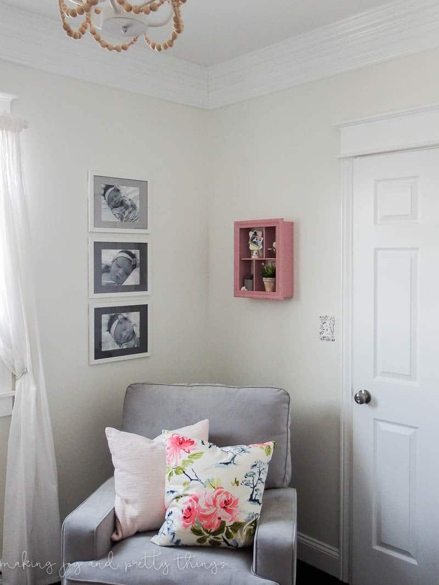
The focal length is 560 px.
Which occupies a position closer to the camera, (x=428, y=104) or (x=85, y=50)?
(x=428, y=104)

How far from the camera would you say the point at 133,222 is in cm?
299

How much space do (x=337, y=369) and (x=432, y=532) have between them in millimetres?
807

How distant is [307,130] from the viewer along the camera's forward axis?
2.81 metres

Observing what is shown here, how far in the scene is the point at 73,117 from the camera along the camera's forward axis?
2.72 m

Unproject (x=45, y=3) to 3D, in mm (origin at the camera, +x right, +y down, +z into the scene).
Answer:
(-746, -1242, 2398)

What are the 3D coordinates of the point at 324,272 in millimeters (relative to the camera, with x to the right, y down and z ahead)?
(518, -101, 2766)

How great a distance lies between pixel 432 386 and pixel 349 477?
64cm

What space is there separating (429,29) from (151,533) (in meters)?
2.35

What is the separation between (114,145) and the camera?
2887 millimetres

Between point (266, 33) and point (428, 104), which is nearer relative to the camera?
point (428, 104)

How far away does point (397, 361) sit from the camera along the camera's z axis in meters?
2.49

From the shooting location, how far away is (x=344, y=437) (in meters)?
2.69

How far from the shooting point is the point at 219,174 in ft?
10.8

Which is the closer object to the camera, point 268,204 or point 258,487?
point 258,487

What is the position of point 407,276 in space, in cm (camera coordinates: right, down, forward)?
(82, -7, 244)

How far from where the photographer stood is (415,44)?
2357mm

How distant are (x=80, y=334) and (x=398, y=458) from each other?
1.62 metres

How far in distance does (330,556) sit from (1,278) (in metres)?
2.05

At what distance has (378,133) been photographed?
8.15 ft

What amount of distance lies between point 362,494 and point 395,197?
1385mm
